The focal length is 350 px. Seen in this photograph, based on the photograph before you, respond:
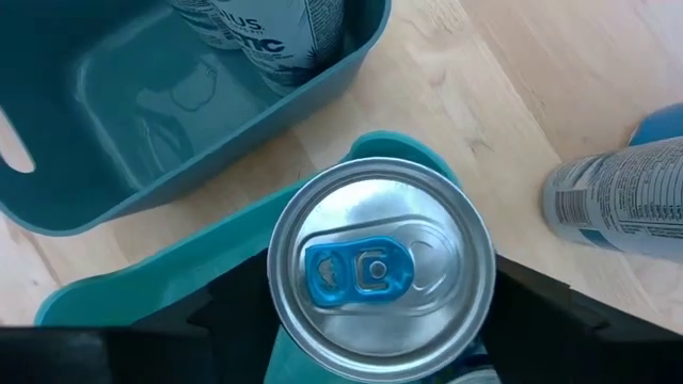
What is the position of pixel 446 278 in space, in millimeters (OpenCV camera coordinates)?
(24, 19, 79)

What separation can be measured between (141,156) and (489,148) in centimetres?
23.1

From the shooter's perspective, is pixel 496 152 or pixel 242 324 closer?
pixel 242 324

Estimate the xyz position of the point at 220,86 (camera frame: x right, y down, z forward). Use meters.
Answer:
(-0.081, -0.072, 0.230)

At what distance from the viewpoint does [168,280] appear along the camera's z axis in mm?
213

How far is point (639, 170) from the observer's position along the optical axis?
0.14m

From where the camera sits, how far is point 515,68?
0.23 m

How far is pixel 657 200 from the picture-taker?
136mm

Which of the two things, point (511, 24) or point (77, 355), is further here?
point (511, 24)

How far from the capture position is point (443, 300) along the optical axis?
0.08 meters

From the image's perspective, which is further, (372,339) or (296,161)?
(296,161)

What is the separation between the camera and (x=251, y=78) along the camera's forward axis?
0.23 metres

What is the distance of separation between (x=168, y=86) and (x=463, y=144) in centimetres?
20.1

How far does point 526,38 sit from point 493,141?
0.238 feet

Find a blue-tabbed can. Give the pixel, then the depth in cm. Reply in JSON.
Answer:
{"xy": [379, 272], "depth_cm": 7.9}

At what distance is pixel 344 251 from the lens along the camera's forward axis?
0.08 metres

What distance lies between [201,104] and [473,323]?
0.709ft

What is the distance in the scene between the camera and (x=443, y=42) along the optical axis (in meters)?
0.23
